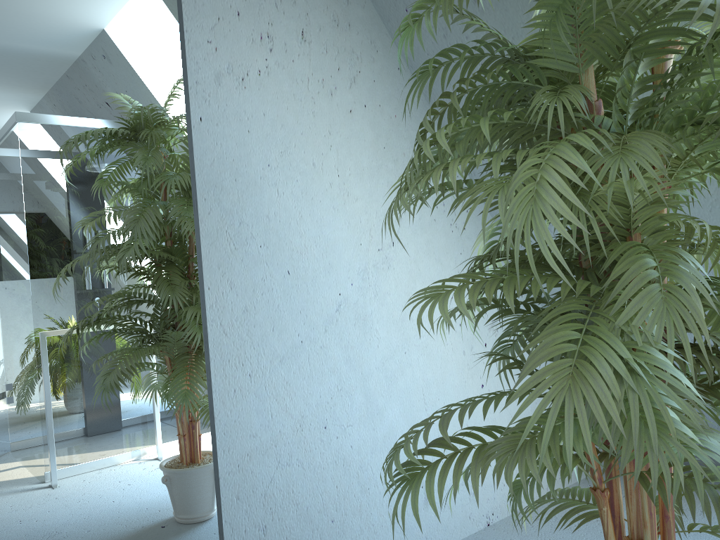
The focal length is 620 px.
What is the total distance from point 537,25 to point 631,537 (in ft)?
3.23

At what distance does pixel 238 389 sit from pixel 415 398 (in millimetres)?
729

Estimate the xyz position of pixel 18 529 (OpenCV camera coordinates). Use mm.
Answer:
(-810, 617, 1480)

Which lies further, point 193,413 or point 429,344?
point 429,344

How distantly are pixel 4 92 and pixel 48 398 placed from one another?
0.75 metres

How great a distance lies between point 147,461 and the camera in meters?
1.68

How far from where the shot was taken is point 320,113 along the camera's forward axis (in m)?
2.08

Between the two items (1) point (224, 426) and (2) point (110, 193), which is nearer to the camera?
(2) point (110, 193)

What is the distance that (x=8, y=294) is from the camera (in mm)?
1489

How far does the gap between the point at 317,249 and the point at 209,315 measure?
0.43 meters

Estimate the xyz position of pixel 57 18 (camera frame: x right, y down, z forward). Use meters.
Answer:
(-0.77, -0.64, 1.59)

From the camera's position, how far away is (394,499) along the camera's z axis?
7.23ft

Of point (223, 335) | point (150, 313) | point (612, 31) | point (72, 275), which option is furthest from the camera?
point (223, 335)

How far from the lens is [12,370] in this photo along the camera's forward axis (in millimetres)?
1488

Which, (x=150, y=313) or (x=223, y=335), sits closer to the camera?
(x=150, y=313)

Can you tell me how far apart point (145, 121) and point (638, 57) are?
125 centimetres

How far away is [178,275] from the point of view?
1759 millimetres

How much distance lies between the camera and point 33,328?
1.52 m

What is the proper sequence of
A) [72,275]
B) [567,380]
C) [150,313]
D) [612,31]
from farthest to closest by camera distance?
[150,313]
[72,275]
[612,31]
[567,380]

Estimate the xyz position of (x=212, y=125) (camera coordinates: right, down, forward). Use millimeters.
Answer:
(-432, -424, 1829)

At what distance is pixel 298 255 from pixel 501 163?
2.99ft

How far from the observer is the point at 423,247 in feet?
7.72

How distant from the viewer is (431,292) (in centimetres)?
105
